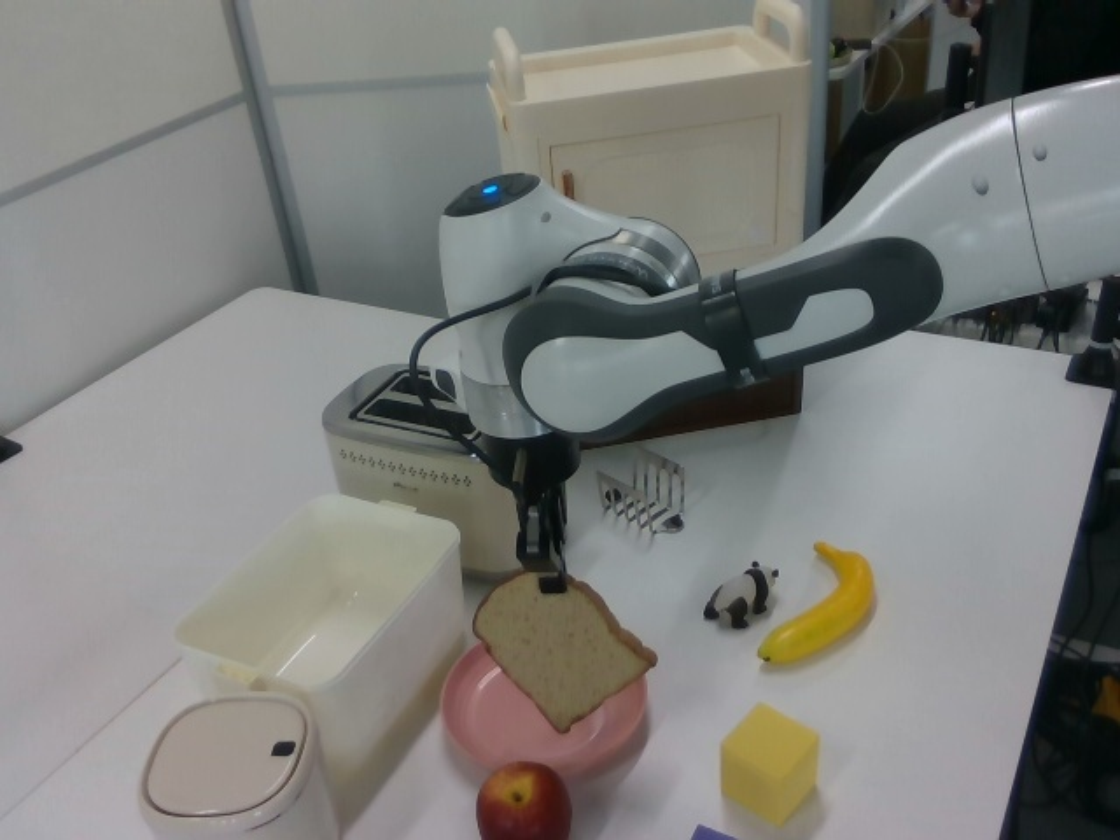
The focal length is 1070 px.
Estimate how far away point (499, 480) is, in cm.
82.1
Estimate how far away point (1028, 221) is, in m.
0.573
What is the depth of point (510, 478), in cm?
81.2
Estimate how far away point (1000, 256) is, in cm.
57.6
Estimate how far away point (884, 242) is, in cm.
57.1
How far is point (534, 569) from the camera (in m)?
0.862
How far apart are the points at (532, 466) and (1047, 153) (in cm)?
40.8
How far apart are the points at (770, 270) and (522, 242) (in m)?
0.182
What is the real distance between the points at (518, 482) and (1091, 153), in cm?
44.3
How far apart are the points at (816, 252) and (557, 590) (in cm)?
41.5
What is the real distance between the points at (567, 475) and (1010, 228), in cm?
37.3
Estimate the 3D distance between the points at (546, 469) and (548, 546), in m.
0.061
